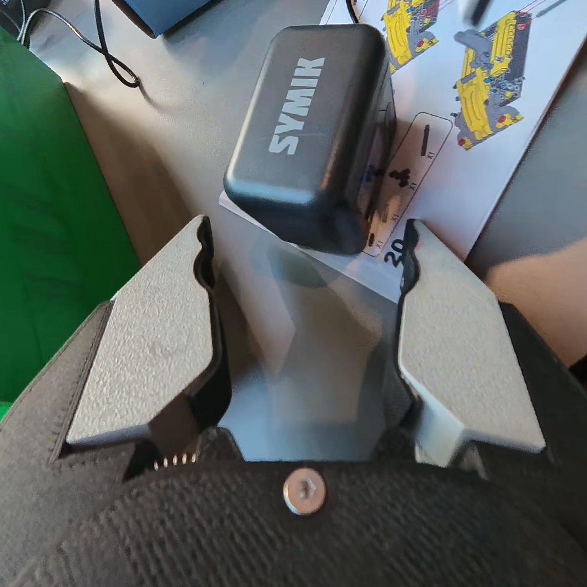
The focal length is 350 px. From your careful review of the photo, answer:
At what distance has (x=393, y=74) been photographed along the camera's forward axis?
160 millimetres

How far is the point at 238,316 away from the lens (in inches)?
7.10

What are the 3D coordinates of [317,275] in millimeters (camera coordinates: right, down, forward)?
(12, -11, 168)

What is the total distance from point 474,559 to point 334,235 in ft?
0.328

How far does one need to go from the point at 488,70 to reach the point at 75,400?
19.3 cm

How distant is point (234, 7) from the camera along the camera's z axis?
21.3 centimetres

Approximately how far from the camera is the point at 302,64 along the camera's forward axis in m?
0.114

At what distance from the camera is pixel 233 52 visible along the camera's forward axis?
20.8cm

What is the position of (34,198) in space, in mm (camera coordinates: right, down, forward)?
(-111, -43, 151)

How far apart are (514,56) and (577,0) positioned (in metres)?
0.031

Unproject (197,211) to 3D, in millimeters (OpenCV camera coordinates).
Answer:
(-55, -50, 199)

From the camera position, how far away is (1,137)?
0.502 ft

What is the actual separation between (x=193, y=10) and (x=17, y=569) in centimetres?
28.8

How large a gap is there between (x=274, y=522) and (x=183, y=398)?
0.094 ft

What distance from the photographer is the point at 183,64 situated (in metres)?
0.222

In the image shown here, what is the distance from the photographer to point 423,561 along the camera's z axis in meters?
0.048

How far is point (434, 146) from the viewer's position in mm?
152
